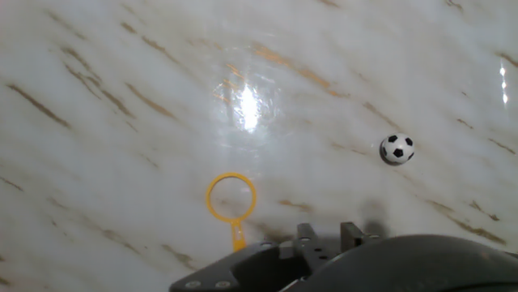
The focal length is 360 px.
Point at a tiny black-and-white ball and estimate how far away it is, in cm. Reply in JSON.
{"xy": [396, 149], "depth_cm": 41.4}
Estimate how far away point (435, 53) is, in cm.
45.0
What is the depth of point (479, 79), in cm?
45.0
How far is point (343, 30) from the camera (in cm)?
44.8
